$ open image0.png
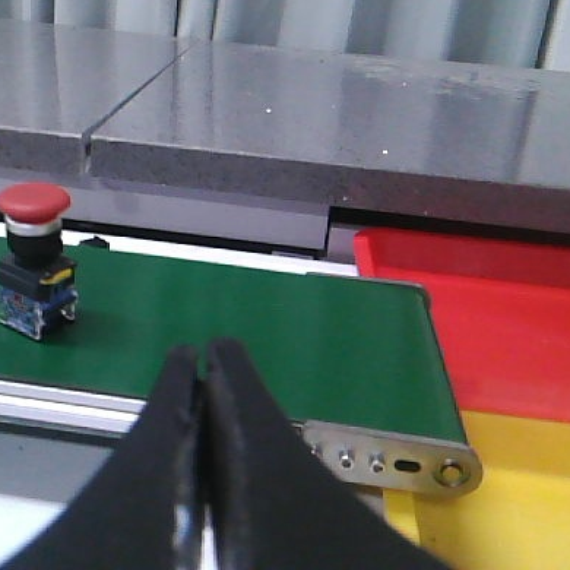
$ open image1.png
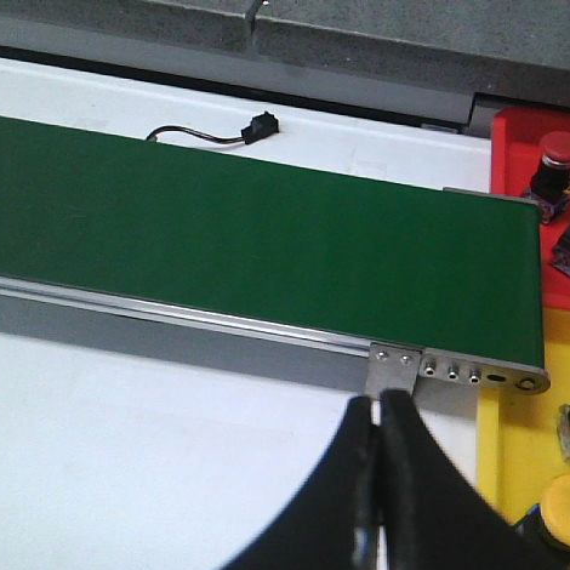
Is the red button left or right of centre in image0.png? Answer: left
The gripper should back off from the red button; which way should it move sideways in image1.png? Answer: left
